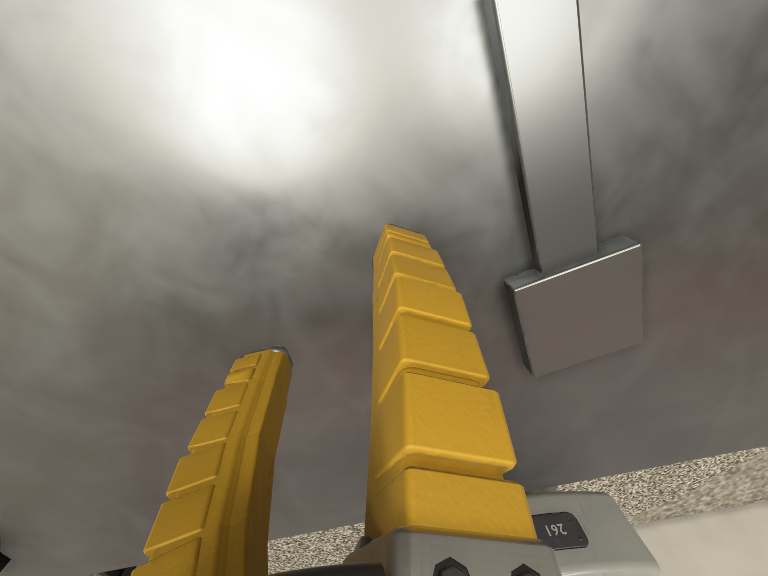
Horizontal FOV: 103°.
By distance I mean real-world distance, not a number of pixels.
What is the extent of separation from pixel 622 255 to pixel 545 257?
42 mm

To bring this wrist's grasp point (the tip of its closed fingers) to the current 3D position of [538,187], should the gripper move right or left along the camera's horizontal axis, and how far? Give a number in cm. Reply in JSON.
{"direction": "right", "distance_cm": 9.0}

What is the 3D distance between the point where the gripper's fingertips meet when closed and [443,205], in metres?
0.089

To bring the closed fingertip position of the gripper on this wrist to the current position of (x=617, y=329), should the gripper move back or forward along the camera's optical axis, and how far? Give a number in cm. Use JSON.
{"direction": "forward", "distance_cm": 5.8}

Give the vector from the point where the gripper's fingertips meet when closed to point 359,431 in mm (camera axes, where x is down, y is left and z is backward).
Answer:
(90, 10, -107)

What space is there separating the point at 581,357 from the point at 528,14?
193 mm

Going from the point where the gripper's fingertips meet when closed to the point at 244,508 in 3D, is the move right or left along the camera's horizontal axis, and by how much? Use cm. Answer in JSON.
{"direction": "left", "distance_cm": 2.6}

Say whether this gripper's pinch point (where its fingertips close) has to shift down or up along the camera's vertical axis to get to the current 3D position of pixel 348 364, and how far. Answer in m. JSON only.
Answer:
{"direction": "down", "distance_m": 0.028}

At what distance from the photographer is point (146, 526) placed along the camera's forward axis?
284 millimetres

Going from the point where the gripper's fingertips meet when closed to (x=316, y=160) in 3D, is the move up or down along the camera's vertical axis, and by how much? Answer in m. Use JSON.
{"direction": "up", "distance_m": 0.091}

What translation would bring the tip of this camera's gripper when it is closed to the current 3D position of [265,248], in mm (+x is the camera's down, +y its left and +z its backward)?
(-48, 59, -37)

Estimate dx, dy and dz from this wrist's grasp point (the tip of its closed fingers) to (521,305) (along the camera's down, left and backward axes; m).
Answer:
(-0.015, -0.092, -0.045)

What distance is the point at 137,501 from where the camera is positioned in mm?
267

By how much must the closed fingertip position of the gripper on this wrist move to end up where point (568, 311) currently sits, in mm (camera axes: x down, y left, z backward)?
(-11, -123, -49)

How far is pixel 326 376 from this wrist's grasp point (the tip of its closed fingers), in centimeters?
9.4

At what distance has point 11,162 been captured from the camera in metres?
0.149

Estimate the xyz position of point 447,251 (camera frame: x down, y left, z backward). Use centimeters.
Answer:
(-2.2, -3.8, -18.3)

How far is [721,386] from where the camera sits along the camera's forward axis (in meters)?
0.248

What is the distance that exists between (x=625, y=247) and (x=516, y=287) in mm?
63

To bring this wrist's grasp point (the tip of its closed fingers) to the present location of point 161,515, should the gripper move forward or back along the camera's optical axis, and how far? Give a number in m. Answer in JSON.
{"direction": "back", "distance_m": 0.061}
